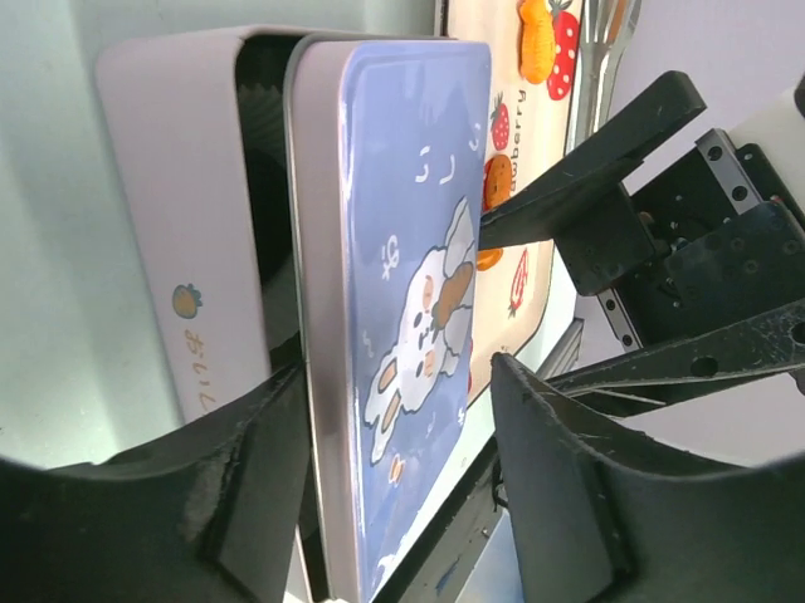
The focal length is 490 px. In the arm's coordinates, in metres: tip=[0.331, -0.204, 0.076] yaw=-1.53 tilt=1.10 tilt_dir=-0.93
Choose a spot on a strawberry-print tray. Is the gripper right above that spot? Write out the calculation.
Strawberry-print tray: pixel (526, 126)
Spot straight below the gripper: (386, 359)
Error right in the picture ~ 0.302 m
Error up in the picture ~ 0.067 m
Picture right, in the arm's axes = (cos(yaw), sin(yaw)) = (cos(-1.53), sin(-1.53)) = (0.041, -0.999)
Picture up, in the arm's axes = (-sin(yaw), cos(yaw)) = (0.999, 0.041)
Move = error right * picture right + error up * picture up = 0.302 * (0.041, -0.999) + 0.067 * (0.999, 0.041) = (0.079, -0.299) m
Target = tip + move = (0.331, -0.204) + (0.079, -0.299) = (0.410, -0.503) m
Length of the move = sqrt(0.079**2 + (-0.299)**2) = 0.309 m
Lined up (within 0.02 m)? 0.309 >= 0.02, so no
